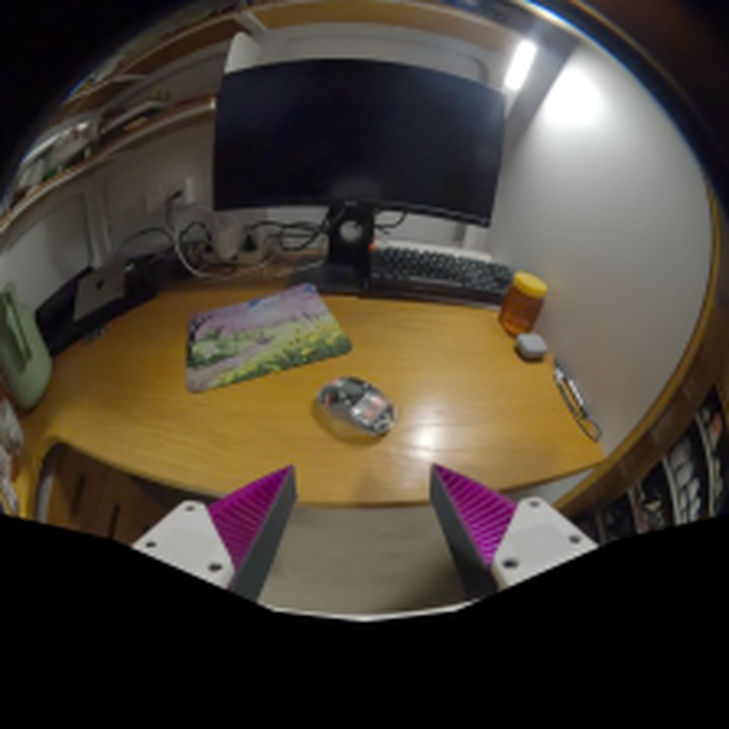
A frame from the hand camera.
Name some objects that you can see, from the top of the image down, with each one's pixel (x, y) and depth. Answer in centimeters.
- black keyboard: [395, 268]; 56.4 cm
- orange bottle: [522, 304]; 49.1 cm
- floral mouse pad: [248, 340]; 44.1 cm
- transparent computer mouse: [356, 401]; 32.9 cm

